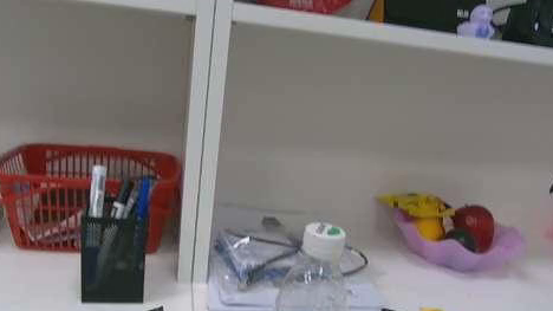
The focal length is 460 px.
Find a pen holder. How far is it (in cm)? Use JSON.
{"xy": [112, 244], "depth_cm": 52.1}
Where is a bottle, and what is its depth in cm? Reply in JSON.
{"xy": [310, 309], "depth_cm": 35.6}
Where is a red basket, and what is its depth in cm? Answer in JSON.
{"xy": [41, 179], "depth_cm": 58.5}
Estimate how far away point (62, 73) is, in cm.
72.0
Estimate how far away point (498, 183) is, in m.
0.913
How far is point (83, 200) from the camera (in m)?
0.618
